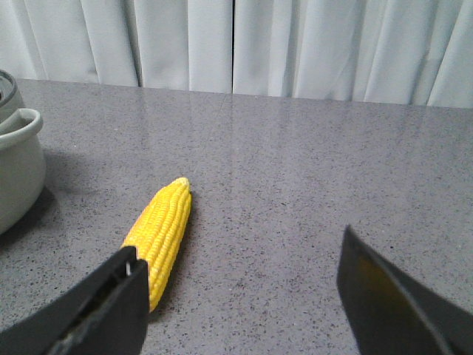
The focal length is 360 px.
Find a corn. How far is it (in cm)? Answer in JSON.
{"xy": [157, 233], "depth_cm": 33.0}
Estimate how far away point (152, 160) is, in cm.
52.5
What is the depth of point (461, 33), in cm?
64.9
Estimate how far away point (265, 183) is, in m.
0.48
